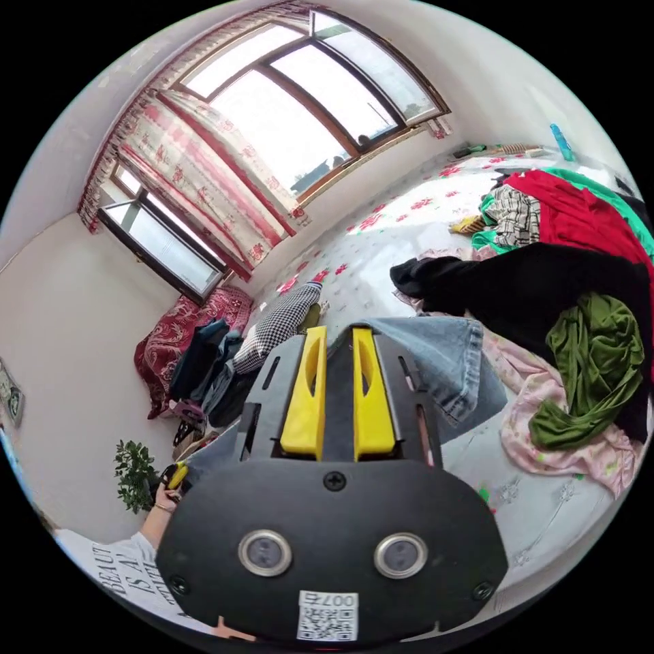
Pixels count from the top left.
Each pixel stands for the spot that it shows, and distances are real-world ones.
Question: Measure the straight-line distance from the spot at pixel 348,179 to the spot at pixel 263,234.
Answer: 757 mm.

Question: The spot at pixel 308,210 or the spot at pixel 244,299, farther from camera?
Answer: The spot at pixel 244,299.

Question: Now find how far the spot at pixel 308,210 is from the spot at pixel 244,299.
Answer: 954 mm.

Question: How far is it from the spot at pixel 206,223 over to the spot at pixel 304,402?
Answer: 1522 mm.

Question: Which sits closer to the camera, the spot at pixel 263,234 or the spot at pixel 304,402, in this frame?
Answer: The spot at pixel 304,402.

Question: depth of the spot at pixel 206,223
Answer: 1059 mm.

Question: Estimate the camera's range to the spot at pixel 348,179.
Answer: 1166 mm.

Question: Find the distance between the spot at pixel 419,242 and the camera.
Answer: 641 mm.

